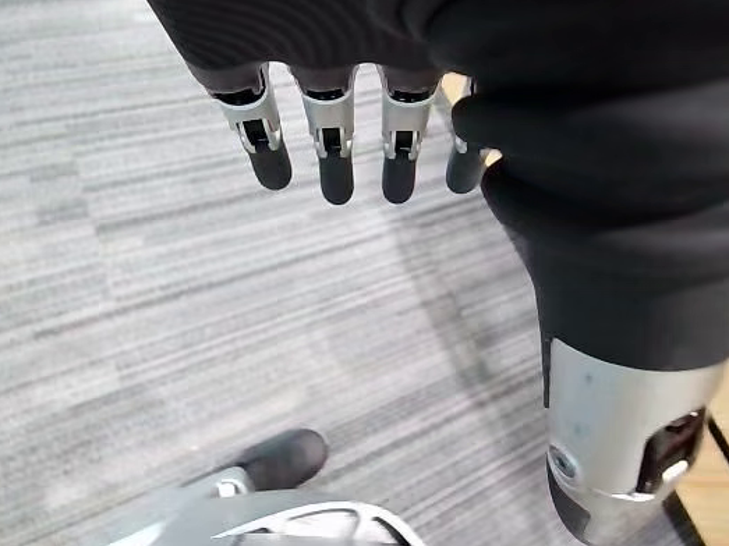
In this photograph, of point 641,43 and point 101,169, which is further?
point 101,169

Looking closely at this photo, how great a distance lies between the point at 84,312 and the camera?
22.33 inches

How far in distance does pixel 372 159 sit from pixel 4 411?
64.1cm

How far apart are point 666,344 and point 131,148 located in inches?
30.47

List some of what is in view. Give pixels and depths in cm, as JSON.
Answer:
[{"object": "floor", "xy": [89, 230], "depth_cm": 61.7}]

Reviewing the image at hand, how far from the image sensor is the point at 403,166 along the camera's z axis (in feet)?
0.587

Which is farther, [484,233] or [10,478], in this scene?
[484,233]

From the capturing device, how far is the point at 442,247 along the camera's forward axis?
0.729 metres

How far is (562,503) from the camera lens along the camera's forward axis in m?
0.100

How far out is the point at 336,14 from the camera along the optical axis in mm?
78

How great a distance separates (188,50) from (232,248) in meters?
0.576

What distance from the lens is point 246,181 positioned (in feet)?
2.312

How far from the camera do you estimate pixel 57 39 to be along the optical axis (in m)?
0.750

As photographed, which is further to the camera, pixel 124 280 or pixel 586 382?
pixel 124 280

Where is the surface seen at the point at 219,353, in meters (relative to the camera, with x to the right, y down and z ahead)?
(-0.198, 0.111, 0.579)

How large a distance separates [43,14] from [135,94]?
22.8 centimetres

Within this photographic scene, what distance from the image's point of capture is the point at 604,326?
69mm

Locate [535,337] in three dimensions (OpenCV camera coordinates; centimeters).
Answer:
(28.6, 10.8, 68.6)
